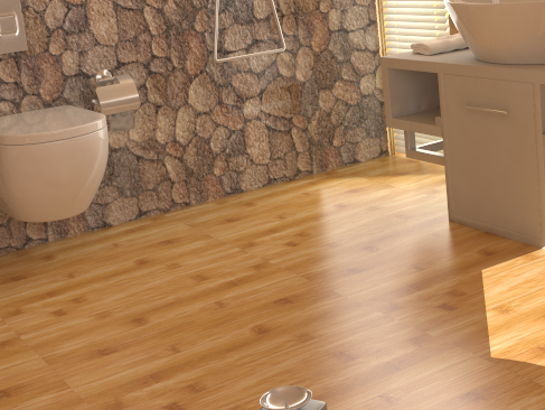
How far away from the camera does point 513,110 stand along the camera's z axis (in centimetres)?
309

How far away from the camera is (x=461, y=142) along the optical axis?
132 inches

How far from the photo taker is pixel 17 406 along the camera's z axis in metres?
2.49

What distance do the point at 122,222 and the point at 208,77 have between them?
2.20 ft

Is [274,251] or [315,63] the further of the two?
[315,63]

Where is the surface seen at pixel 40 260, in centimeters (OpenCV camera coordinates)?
(-83, 20, 362)

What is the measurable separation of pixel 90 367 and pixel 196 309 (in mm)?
420

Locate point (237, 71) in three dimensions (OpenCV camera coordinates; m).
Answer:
(-0.14, -0.55, 4.07)

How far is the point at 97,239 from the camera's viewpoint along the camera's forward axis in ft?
12.5

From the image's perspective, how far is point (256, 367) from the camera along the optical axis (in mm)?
2531

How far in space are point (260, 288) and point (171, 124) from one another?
1.12 meters

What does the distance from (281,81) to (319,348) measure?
1824mm

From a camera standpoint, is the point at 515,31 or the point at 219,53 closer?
the point at 515,31

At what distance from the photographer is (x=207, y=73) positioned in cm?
400

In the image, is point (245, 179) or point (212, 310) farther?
point (245, 179)

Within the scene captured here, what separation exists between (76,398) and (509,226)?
4.97ft

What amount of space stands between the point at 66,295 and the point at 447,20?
6.22 feet

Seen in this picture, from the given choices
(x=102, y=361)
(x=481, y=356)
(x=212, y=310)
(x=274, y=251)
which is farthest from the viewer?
(x=274, y=251)

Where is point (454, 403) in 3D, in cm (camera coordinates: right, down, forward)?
(41, 44, 223)

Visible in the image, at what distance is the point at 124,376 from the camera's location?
258cm

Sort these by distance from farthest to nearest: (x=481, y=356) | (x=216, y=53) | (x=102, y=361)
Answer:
(x=216, y=53), (x=102, y=361), (x=481, y=356)

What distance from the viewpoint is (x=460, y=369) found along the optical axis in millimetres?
2385

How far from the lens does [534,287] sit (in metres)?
2.82
